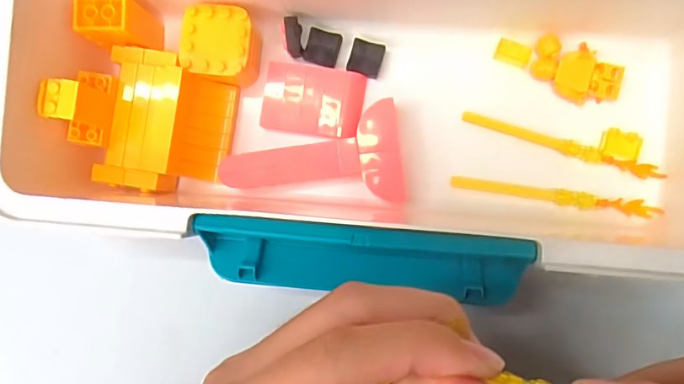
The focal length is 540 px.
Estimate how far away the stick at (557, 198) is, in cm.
25.0
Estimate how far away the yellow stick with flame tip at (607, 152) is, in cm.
25.0
